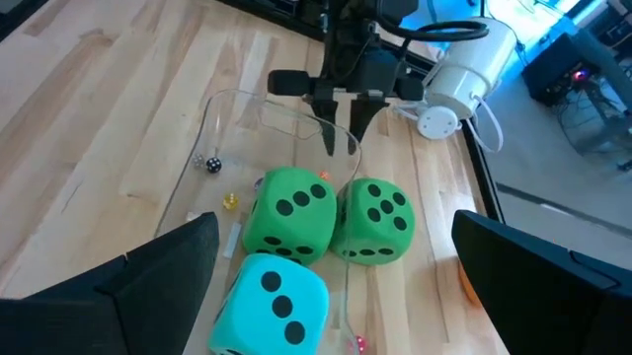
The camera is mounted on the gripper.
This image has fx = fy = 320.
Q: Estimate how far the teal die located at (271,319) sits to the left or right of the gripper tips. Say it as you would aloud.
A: left by four centimetres
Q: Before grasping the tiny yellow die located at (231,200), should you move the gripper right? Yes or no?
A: no
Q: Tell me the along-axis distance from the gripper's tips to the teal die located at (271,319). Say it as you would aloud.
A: ten centimetres
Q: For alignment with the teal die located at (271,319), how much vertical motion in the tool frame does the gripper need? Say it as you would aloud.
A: down by thirteen centimetres
